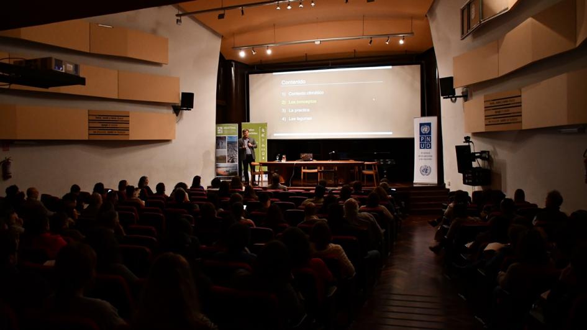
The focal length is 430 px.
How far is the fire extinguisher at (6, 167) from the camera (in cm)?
751.2
